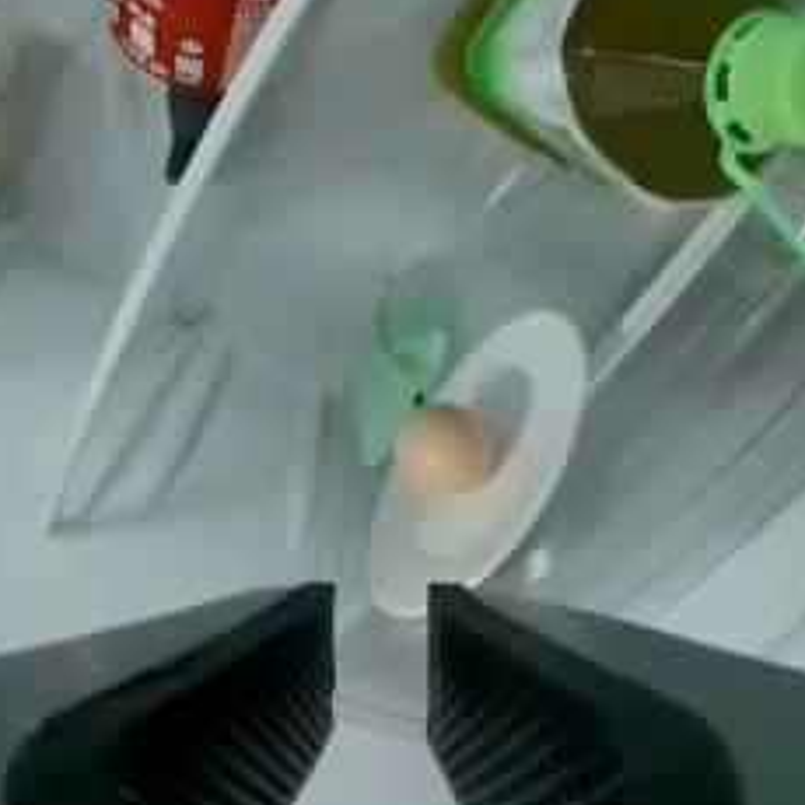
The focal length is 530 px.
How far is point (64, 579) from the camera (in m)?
0.243
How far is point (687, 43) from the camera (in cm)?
12.9
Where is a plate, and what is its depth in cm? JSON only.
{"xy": [540, 376], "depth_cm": 22.0}
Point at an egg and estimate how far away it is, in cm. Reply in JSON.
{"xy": [453, 456], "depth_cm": 21.5}
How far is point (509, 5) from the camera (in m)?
0.191
